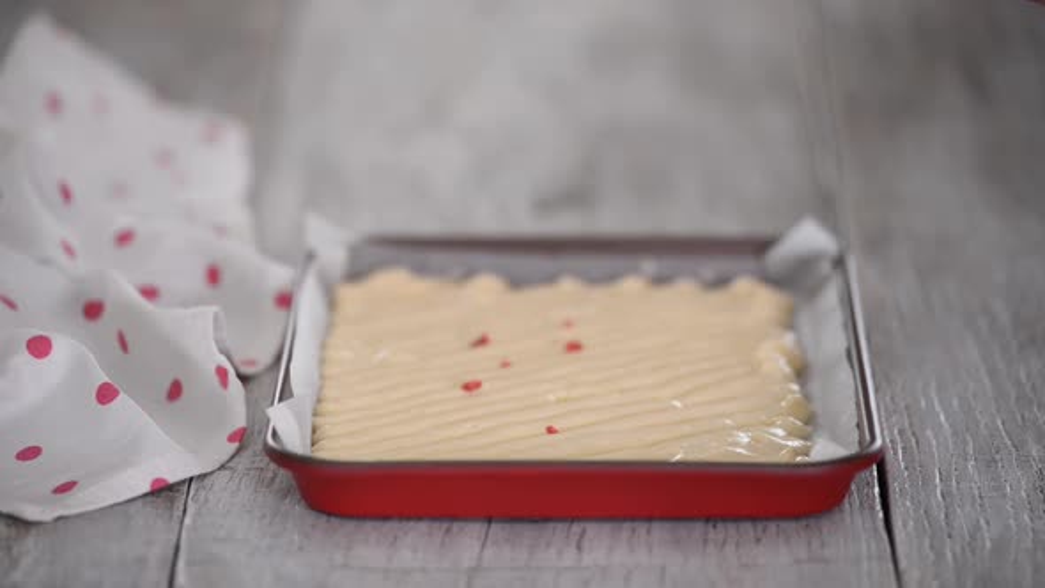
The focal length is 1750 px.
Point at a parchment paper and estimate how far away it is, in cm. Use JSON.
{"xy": [778, 268], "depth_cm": 80.7}
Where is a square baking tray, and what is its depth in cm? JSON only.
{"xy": [583, 477], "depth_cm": 66.1}
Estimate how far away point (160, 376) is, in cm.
73.6
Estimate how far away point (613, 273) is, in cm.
81.5
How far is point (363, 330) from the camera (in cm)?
77.0
